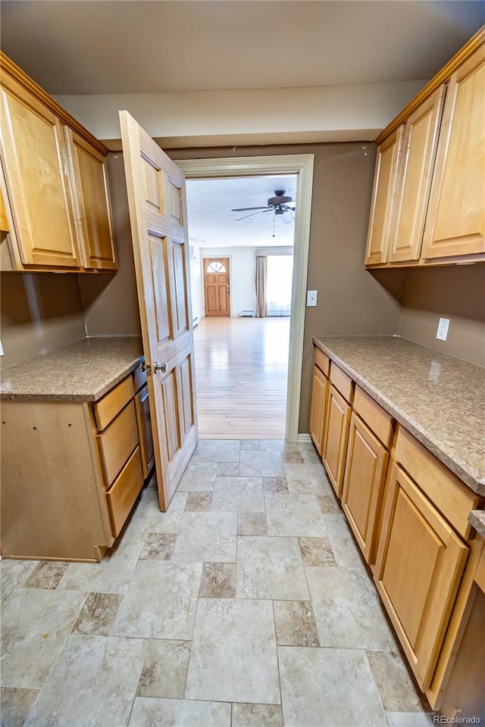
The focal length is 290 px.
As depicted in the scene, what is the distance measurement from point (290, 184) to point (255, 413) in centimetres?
283

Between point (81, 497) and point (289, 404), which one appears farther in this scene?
point (289, 404)

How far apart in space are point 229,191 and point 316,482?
3498 mm

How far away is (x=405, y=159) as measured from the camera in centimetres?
150

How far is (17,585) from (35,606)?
17 centimetres

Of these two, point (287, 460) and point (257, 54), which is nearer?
point (257, 54)

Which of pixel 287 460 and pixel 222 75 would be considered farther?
pixel 287 460

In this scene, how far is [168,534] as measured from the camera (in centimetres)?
157

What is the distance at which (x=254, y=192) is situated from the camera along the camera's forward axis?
3.75 metres

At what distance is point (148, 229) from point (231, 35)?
94 centimetres

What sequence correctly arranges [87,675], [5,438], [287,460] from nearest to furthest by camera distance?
1. [87,675]
2. [5,438]
3. [287,460]

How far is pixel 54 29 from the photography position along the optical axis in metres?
1.25

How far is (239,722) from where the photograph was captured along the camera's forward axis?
2.94ft

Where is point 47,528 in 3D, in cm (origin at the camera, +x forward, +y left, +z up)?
(137, 94, -79)

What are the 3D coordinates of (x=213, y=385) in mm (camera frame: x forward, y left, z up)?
(3732, 381, -292)

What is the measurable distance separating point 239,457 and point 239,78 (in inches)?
95.0

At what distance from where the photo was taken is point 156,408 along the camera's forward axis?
1.53 m

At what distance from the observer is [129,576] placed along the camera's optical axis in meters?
1.34

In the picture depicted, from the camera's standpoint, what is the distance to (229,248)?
30.9 feet

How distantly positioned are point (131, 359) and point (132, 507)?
2.95ft

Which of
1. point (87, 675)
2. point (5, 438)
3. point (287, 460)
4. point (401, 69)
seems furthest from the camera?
point (287, 460)

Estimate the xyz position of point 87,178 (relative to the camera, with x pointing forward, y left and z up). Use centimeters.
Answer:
(166, 90, 107)

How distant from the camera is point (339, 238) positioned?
2016 mm
